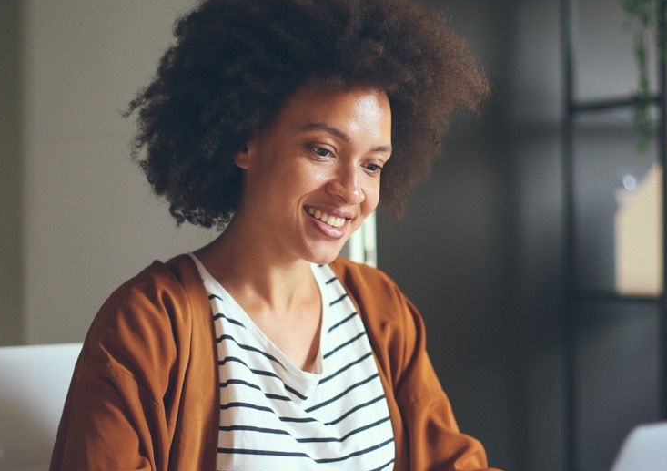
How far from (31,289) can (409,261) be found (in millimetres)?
1146

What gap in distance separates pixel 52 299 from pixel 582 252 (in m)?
1.72

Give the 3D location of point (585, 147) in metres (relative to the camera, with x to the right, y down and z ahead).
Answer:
(0.74, -0.26, 3.33)

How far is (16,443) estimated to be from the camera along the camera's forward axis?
1.40 meters

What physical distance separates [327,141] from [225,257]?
0.67 ft

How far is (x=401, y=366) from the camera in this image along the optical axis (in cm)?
161

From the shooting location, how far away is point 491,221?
10.4 feet

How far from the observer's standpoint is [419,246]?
303 cm

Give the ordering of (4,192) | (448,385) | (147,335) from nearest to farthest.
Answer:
(147,335), (4,192), (448,385)

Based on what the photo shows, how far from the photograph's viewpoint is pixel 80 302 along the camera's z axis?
86.4 inches

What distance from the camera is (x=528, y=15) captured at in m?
3.23

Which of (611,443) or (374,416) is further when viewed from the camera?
(611,443)

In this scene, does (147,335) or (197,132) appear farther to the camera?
(197,132)

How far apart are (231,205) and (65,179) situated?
60 cm

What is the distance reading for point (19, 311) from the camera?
7.10 ft

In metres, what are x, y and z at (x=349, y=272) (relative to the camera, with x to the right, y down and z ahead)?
(0.02, 0.06, 1.69)

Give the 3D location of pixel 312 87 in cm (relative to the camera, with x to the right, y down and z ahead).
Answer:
(-3, -19, 152)

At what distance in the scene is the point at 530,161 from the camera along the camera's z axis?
10.6 ft

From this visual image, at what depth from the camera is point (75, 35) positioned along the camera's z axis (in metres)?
2.18

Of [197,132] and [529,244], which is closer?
[197,132]

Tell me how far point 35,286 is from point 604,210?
183 cm

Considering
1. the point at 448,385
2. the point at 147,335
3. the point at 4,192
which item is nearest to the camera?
the point at 147,335

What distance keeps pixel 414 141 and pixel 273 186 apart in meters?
0.36
